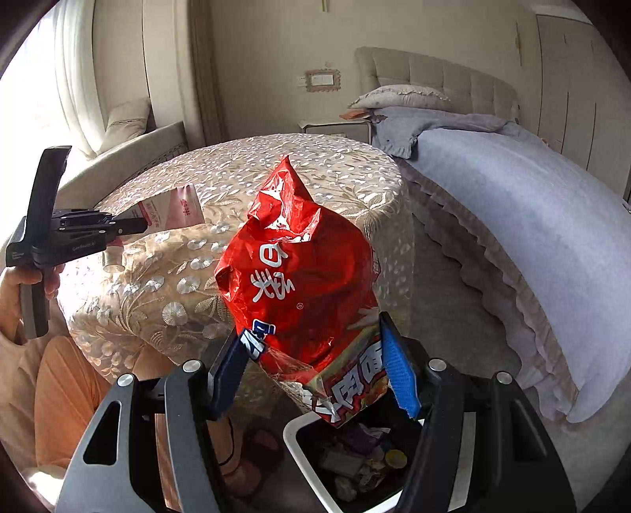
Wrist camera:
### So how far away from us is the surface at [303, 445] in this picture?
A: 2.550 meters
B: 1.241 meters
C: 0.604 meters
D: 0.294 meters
D

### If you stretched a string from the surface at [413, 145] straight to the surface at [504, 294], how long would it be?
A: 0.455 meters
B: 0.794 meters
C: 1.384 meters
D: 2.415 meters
B

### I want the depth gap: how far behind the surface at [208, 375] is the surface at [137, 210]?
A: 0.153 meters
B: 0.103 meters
A

